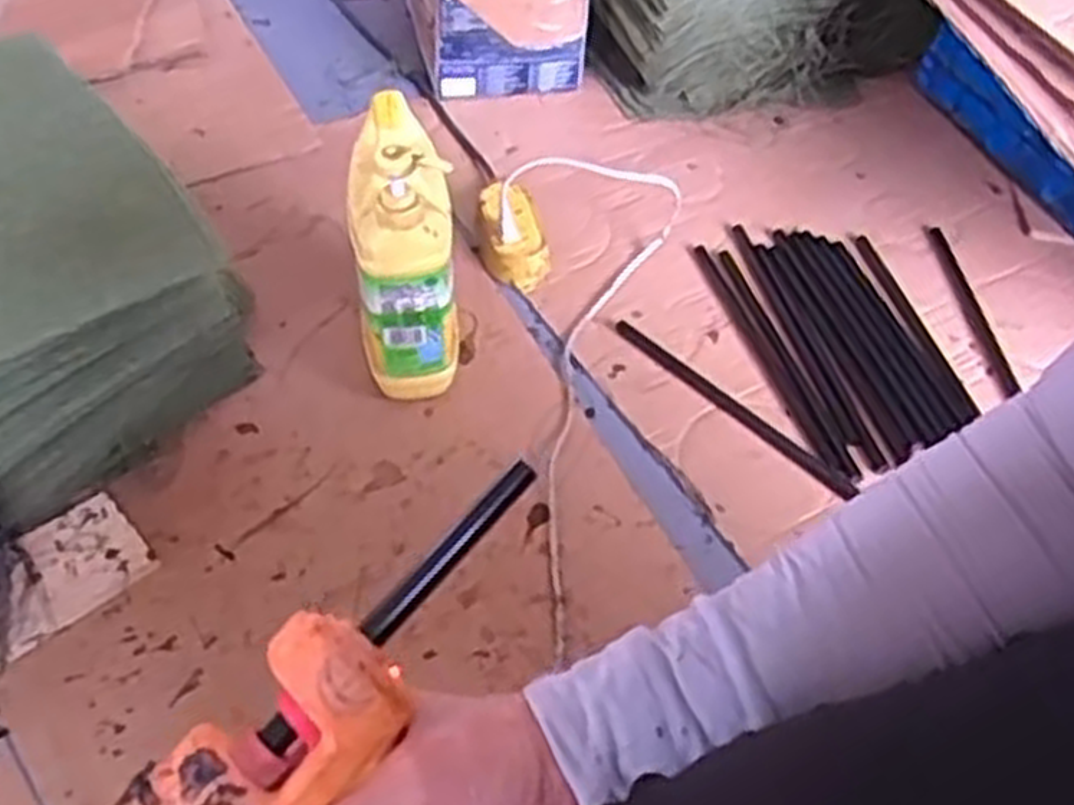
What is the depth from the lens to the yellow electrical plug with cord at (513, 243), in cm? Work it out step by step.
Edges: (493, 182), (530, 292)
True size across the line of sight ≈ 10.8 cm
Apparent size = sqrt((530 - 493)^2 + (292 - 182)^2) = 116 px
Focal length ≈ 1130 px
Depth = focal length * true size / apparent size = 1130 * 10.8 / 116 = 105.2 cm
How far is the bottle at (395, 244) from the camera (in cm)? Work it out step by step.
Edges: (395, 90), (409, 400)
True size across the line of sight ≈ 24.4 cm
Apparent size = sqrt((409 - 395)^2 + (400 - 90)^2) = 310 px
Depth = focal length * true size / apparent size = 1130 * 24.4 / 310 = 88.9 cm
